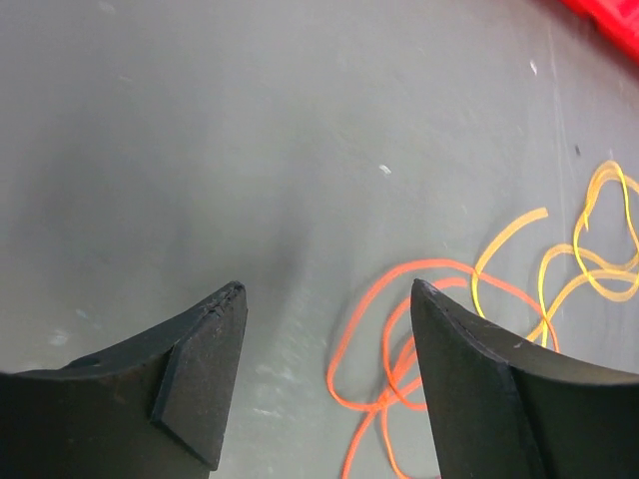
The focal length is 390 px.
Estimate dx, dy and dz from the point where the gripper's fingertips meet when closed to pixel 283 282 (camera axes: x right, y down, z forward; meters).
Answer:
(-0.021, 0.001, 0.035)

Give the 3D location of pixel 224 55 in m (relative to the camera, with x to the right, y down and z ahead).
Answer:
(-0.045, -0.083, 0.175)

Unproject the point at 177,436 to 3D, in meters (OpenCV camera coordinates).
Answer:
(-0.032, 0.042, 0.083)

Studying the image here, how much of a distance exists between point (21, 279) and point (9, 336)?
0.066 ft

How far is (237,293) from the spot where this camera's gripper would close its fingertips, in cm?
3.5

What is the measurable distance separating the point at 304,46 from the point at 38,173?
130 mm

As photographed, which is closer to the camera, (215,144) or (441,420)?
(441,420)

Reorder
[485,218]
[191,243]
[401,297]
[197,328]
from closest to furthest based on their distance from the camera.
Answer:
[197,328] → [191,243] → [401,297] → [485,218]

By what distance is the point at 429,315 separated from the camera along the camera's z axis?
0.120 meters

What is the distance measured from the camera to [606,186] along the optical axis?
1.047 feet

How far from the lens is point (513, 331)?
25.9 centimetres

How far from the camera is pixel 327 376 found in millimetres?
193

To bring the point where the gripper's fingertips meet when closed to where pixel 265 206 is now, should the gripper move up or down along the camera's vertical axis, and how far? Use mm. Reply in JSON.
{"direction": "up", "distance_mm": 35}

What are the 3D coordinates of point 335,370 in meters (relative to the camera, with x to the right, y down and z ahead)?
(0.006, 0.065, 0.195)

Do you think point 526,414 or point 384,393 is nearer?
point 526,414

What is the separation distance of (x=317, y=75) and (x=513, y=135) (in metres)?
0.151

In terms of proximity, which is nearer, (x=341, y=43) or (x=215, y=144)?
(x=215, y=144)

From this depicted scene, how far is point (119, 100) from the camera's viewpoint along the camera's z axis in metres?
0.154

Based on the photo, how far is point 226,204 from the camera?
0.173 m

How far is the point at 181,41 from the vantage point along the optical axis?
0.545ft

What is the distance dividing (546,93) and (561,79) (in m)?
0.024

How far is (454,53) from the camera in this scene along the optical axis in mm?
242

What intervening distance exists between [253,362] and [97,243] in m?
0.082

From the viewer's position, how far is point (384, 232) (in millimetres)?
212

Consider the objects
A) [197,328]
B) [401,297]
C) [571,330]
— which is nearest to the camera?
[197,328]

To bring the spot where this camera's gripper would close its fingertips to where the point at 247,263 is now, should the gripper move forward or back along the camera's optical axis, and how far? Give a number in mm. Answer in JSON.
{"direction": "forward", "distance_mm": 27}

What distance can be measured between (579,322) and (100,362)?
1.071 feet
